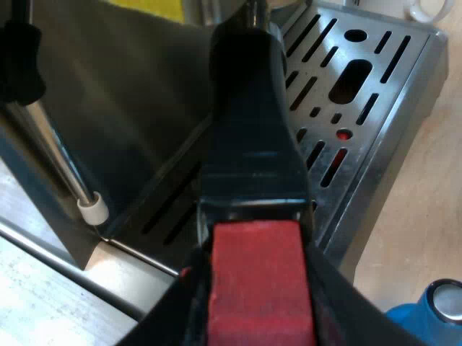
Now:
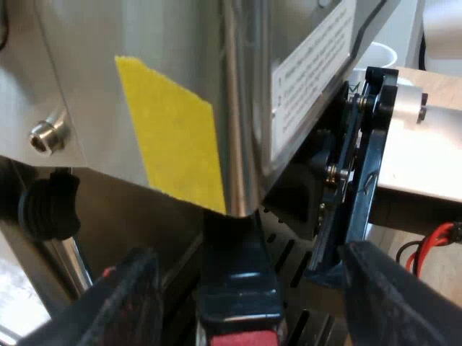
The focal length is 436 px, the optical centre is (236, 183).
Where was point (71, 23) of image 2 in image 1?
out of view
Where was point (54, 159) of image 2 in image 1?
out of view
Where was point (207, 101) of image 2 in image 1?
out of view
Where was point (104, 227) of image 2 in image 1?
[82, 99]
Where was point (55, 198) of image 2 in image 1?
[9, 51]
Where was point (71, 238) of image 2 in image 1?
[38, 104]
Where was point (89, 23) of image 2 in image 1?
out of view
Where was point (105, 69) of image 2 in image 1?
out of view
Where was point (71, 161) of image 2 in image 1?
out of view
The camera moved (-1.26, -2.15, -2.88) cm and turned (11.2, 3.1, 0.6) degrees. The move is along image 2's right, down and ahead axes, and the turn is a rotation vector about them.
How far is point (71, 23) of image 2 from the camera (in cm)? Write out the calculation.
Match in image 1: out of view, so can't triangulate
Estimated depth ≈ 10.3 cm
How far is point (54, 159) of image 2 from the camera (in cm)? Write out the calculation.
Match in image 1: out of view, so can't triangulate
Estimated depth ≈ 13.8 cm
